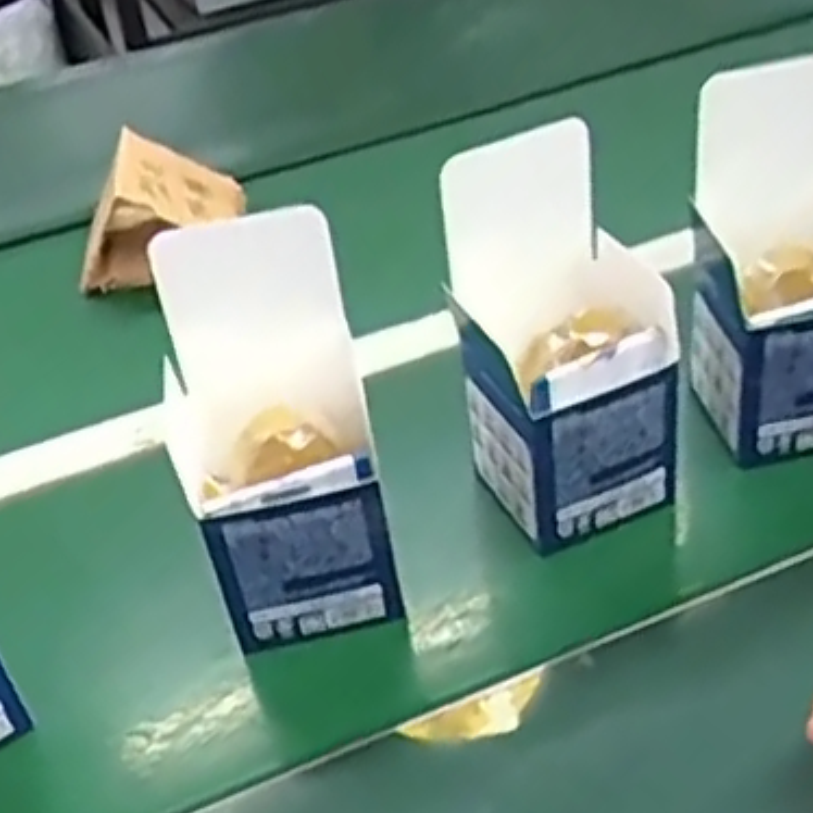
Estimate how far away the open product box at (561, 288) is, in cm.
58.2
